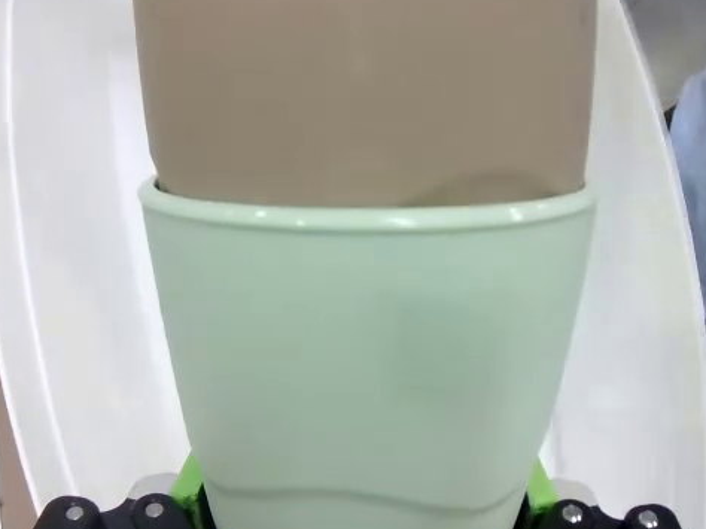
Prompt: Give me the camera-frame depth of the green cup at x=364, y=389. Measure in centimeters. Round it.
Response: 7

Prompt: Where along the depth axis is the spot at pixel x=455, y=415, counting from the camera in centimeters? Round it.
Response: 7

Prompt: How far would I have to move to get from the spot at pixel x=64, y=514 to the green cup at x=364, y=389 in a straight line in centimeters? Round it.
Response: 6

